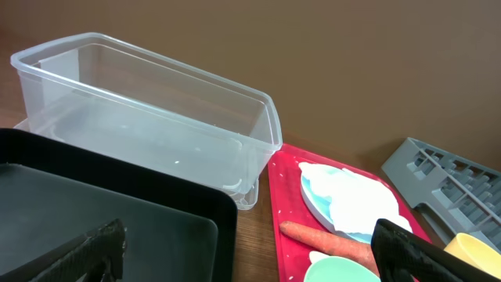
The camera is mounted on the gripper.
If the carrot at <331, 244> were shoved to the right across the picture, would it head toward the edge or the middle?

The edge.

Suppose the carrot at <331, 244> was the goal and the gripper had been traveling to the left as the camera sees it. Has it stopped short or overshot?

Overshot.

